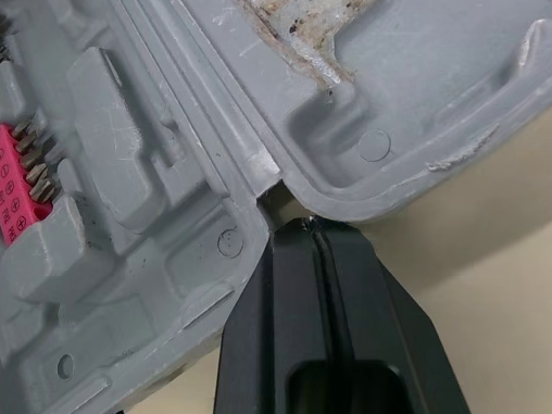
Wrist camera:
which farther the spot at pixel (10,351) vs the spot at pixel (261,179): the spot at pixel (10,351)
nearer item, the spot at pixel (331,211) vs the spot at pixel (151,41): the spot at pixel (331,211)
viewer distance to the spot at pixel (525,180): 10.6 centimetres
